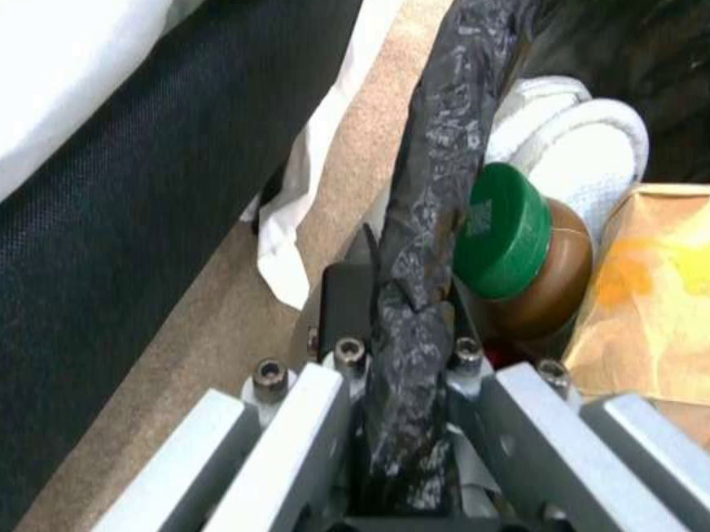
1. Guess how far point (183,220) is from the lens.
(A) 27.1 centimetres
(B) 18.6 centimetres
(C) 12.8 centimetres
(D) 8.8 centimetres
B
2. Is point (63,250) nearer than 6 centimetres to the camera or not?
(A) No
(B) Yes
A
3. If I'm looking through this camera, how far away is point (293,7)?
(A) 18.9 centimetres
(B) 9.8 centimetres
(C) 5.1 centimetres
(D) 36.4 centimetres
A
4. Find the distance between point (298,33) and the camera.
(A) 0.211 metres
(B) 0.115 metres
A
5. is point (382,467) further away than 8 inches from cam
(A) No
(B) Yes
A
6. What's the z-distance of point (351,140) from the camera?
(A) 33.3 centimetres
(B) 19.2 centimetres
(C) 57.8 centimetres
C
